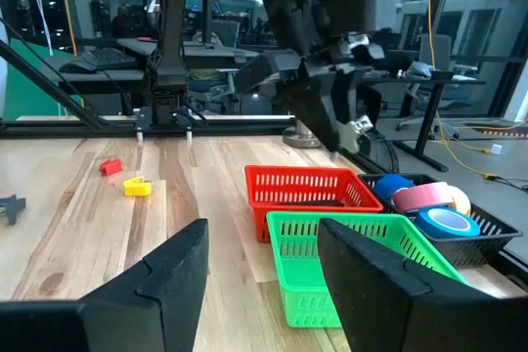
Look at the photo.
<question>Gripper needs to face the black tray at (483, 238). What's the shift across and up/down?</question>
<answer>Right by 24.4 centimetres, down by 11.8 centimetres</answer>
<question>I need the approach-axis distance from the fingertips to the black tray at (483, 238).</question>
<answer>Approximately 18.7 centimetres</answer>
